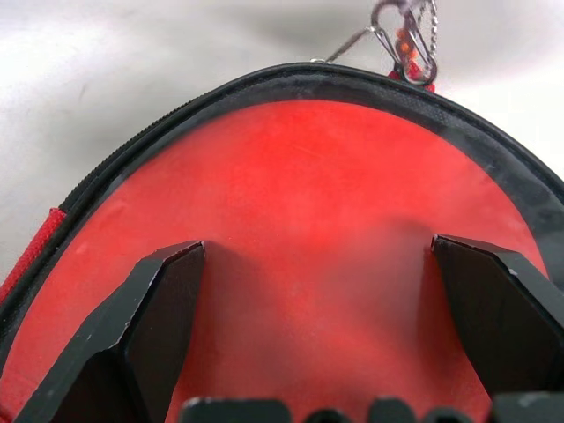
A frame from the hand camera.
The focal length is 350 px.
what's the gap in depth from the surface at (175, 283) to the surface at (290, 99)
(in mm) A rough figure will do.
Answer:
50 mm
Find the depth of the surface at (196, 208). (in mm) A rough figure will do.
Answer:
108 mm
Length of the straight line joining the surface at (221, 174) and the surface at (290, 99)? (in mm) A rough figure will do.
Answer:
40 mm
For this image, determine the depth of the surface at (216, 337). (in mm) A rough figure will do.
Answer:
95 mm
